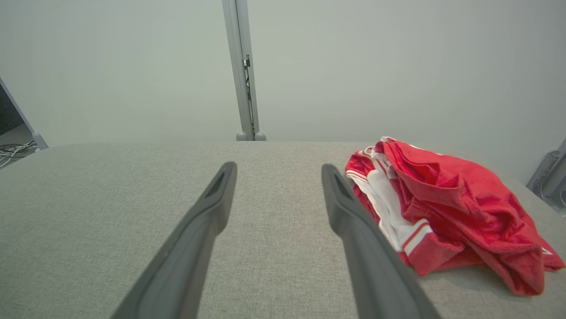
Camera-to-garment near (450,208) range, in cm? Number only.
17.8
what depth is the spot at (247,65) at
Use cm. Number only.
66.3
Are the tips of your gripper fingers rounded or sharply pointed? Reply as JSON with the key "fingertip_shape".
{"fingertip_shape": "rounded"}
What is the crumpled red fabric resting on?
The crumpled red fabric is resting on the light grey-beige surface.
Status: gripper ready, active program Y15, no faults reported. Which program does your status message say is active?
Program Y15
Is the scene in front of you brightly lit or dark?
Brightly lit
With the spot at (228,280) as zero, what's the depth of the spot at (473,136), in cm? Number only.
46.2
